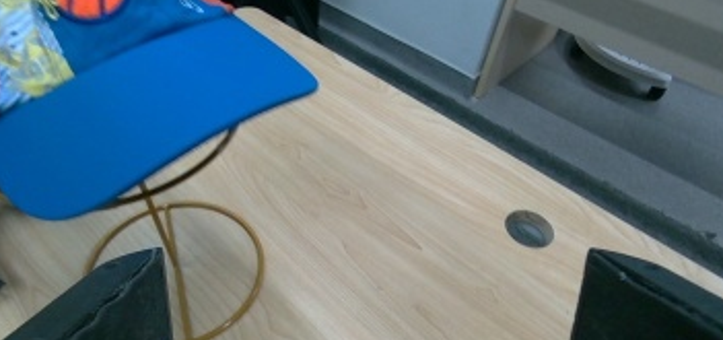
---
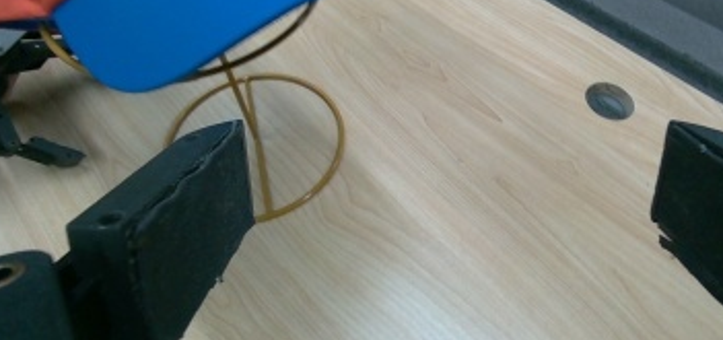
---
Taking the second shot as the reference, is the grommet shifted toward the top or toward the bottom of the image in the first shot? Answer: toward the bottom
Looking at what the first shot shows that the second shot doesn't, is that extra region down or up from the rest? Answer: up
